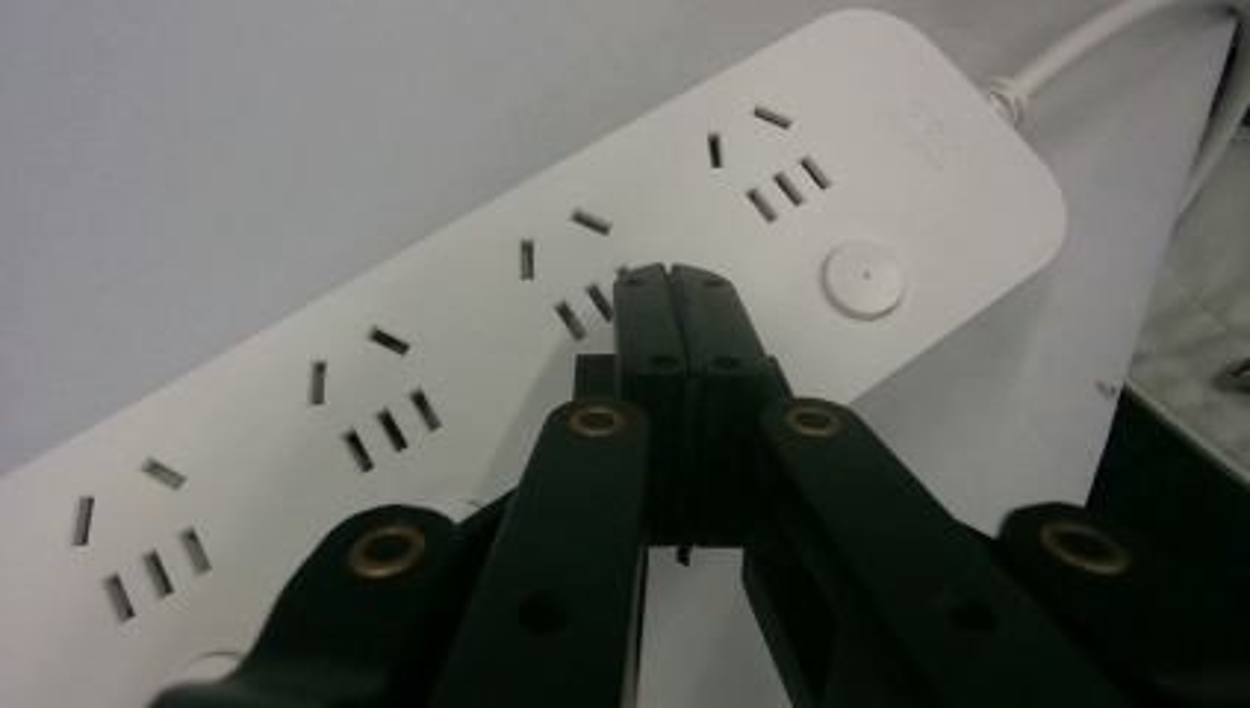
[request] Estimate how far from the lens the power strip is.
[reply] 11.4 cm
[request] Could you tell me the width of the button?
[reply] 1.5 cm
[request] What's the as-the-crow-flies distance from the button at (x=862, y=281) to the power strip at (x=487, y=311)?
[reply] 6.7 cm
